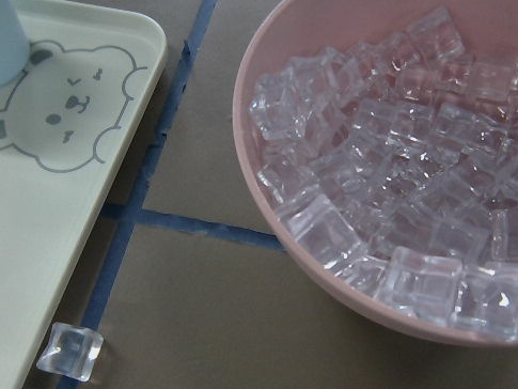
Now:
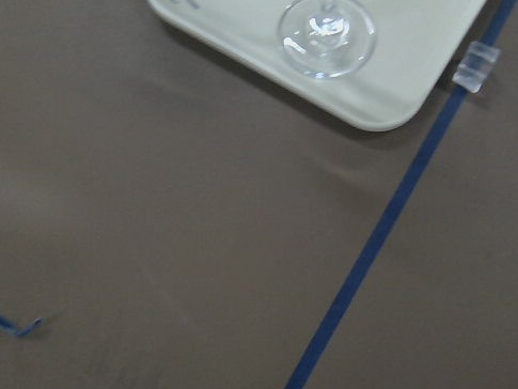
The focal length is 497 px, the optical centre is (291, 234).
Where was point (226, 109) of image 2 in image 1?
out of view
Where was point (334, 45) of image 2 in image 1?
out of view
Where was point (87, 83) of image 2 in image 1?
out of view
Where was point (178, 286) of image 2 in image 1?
out of view
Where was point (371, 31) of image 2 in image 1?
out of view
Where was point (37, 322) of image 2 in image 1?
out of view
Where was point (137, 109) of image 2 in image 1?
out of view
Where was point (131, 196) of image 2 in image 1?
out of view
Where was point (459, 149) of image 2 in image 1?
out of view
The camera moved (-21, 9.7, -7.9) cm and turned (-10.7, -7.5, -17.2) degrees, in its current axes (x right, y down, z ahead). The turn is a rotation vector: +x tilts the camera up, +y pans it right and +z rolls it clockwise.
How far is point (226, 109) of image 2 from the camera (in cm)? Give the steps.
Same point in image 1: out of view, so can't triangulate
Estimated depth ≈ 35.4 cm
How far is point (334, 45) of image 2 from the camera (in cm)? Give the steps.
Same point in image 1: out of view, so can't triangulate
Estimated depth ≈ 35.9 cm
